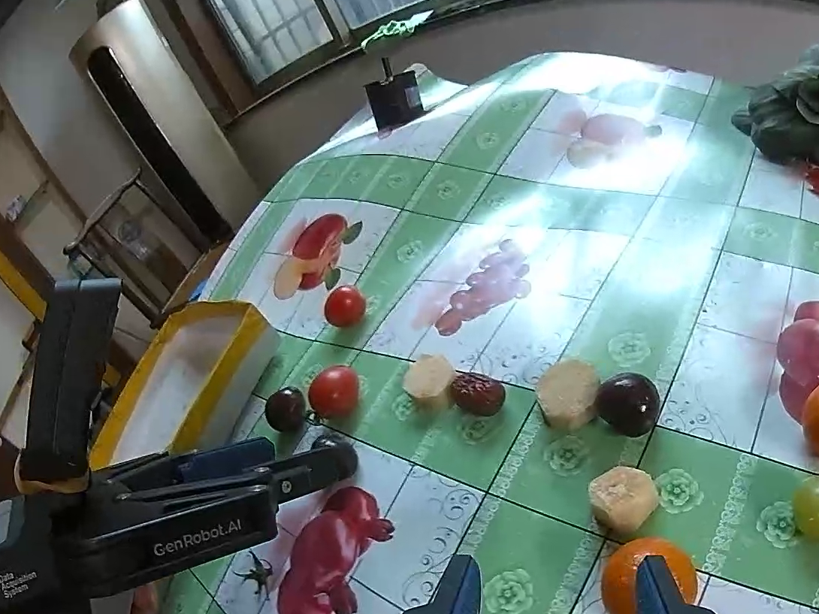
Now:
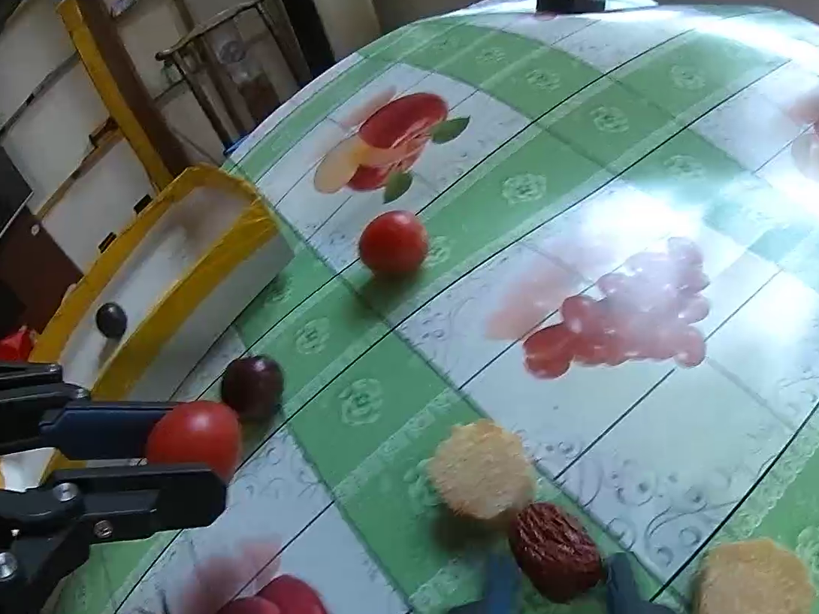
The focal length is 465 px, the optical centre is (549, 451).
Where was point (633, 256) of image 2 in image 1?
[481, 261]
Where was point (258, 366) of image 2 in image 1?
[287, 393]
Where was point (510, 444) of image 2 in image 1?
[440, 359]
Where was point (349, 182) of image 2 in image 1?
[299, 286]
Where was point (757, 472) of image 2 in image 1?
[574, 326]
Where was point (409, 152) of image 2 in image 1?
[331, 256]
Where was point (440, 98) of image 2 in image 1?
[338, 215]
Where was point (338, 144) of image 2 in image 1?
[281, 265]
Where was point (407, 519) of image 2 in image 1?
[399, 425]
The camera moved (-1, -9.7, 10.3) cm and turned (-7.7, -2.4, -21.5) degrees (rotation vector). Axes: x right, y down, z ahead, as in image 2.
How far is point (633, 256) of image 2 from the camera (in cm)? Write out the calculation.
Same point in image 1: (481, 261)
Lens distortion: too large to triangulate
Depth by eye ~ 17.9 cm
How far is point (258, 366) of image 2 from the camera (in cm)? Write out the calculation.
Same point in image 1: (287, 393)
Lens distortion: too large to triangulate
Depth by eye ~ 15.5 cm
